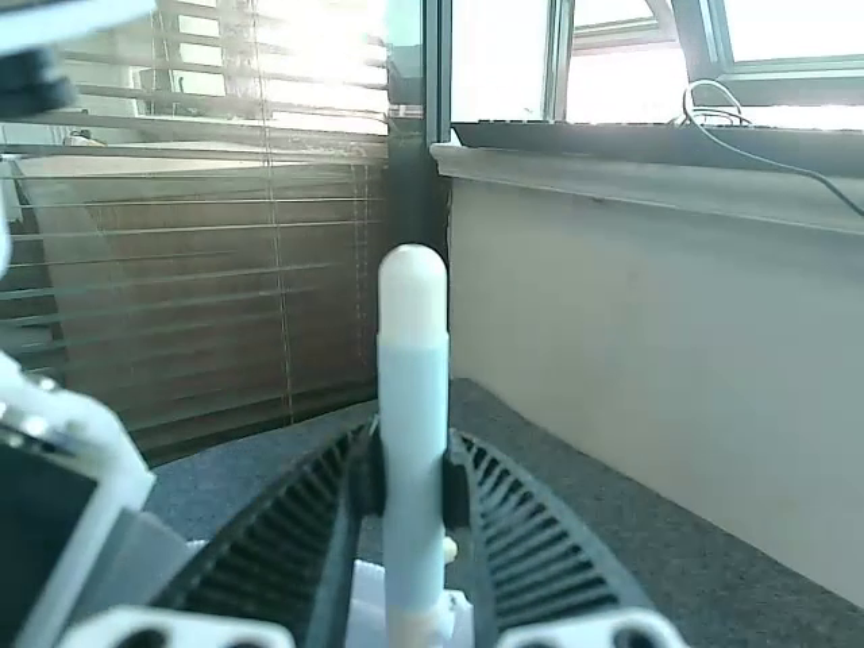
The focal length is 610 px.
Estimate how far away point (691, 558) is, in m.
0.444
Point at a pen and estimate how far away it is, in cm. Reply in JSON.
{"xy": [412, 353], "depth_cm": 11.2}
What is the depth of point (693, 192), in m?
0.393
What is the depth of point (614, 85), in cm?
109.2
